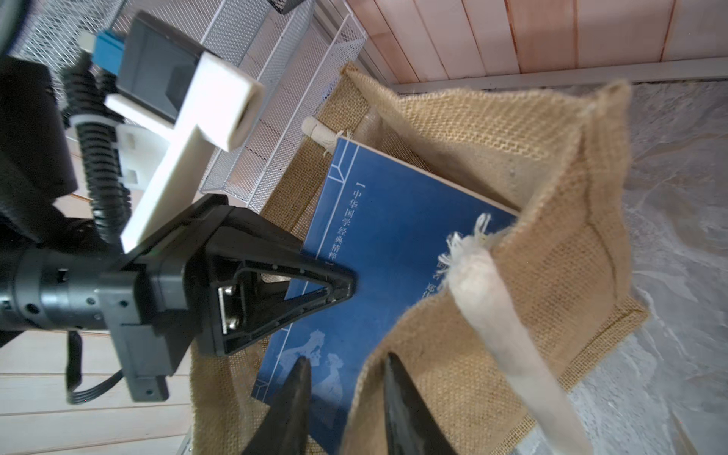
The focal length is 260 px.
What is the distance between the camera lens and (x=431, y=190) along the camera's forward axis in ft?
0.427

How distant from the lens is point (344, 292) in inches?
5.42

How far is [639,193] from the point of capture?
23.3 centimetres

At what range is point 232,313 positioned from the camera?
0.136 m

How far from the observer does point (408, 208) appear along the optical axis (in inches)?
5.23

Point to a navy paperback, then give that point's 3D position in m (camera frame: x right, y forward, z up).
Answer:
[394,236], at (0.023, 0.135, -0.006)

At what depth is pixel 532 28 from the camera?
31.8 cm

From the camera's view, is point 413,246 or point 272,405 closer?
point 272,405

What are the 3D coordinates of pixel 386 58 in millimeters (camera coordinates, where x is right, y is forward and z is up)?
(72, 499, 302)

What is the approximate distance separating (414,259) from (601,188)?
0.253 ft

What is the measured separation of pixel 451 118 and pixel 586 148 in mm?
50

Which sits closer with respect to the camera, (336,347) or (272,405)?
(272,405)

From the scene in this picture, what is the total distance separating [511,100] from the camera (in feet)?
0.266

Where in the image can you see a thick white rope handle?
(512, 354)

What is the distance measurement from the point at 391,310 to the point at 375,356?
0.054 metres

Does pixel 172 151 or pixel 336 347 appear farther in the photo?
pixel 336 347

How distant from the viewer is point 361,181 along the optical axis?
0.436 ft

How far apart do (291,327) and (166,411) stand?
637mm

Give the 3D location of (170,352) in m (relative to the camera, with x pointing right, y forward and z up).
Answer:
(-0.077, 0.110, -0.051)
